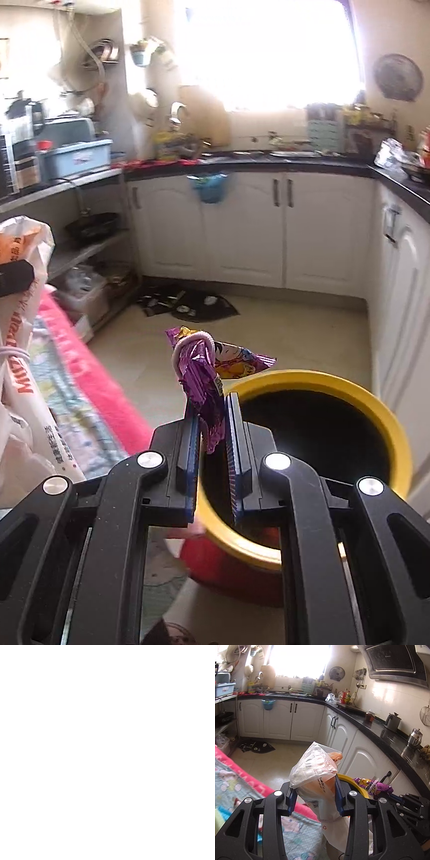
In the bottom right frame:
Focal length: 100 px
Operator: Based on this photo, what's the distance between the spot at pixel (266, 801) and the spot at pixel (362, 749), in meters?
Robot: 0.594 m.
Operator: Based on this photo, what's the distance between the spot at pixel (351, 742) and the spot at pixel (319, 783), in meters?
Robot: 0.651 m.
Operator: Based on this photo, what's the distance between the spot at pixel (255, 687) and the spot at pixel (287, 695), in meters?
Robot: 0.719 m.
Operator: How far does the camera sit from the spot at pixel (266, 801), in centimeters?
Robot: 5.9 cm.
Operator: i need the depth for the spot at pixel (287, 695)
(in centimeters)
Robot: 115.2 cm.
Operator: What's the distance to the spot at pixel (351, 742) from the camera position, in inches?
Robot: 27.3 in.
